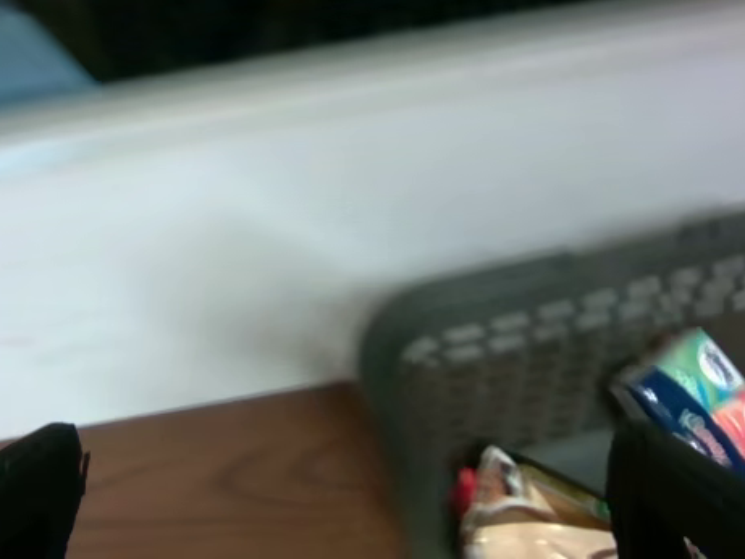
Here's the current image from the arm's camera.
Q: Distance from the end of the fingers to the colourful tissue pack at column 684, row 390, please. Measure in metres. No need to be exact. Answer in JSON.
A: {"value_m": 0.44}
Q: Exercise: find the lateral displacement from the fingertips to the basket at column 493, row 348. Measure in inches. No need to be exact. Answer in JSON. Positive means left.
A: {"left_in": -6}
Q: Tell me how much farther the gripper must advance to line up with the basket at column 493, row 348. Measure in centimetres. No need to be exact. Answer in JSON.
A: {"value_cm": 27}
